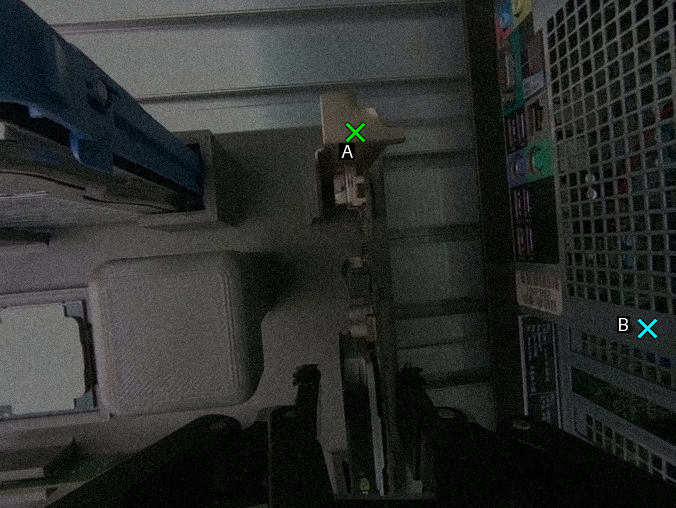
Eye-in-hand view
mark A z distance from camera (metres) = 0.096
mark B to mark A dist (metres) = 0.112
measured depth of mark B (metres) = 0.130
